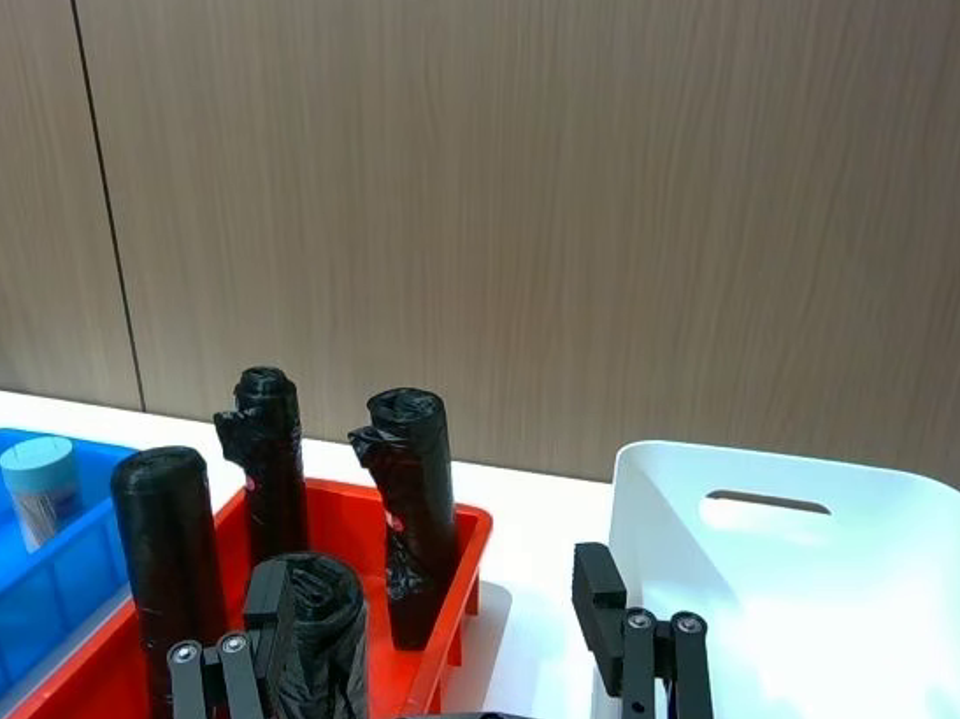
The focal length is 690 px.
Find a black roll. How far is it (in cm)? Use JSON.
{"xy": [160, 486], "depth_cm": 32.2}
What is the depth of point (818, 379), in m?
0.53
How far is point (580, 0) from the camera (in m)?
0.49
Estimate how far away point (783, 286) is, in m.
0.52
